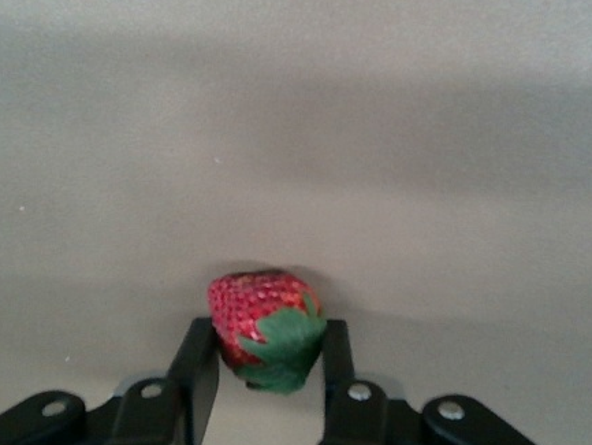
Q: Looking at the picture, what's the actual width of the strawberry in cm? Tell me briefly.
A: Roughly 3.1 cm.
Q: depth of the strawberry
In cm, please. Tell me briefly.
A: Somewhere near 14.2 cm.
